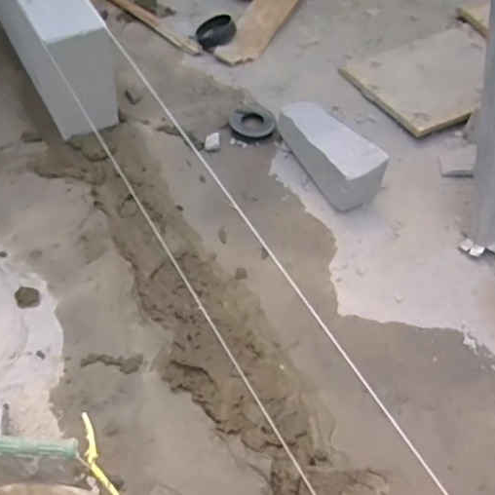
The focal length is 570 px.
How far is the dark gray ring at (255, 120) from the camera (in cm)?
101.6
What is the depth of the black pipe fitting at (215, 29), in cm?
117.3
